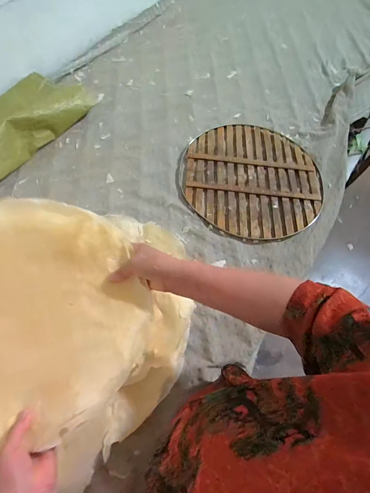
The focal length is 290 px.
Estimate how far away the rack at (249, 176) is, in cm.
78.5
